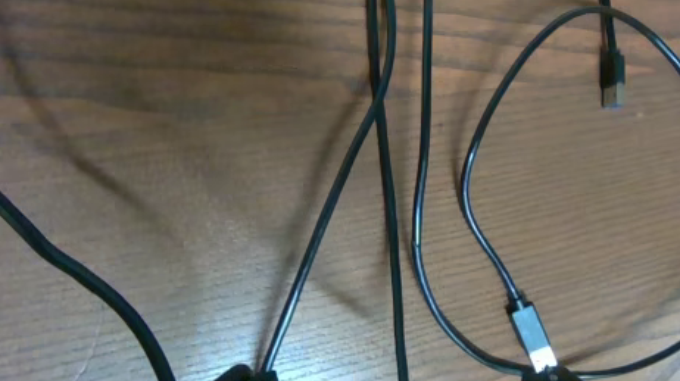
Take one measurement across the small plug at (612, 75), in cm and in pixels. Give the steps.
True span ≈ 3.5 cm
Edge pixels: (612, 50), (612, 108)
Apparent span = 108 − 50 = 58 px
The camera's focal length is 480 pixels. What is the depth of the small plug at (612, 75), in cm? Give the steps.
Depth = focal length × true span ÷ apparent span = 480 × 3.5 ÷ 58 = 29.0 cm
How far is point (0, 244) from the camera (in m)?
0.184
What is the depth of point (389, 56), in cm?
24.1
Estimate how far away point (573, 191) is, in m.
0.288
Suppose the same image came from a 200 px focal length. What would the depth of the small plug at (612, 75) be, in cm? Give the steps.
Depth = focal length × true span ÷ apparent span = 200 × 3.5 ÷ 58 = 12.1 cm
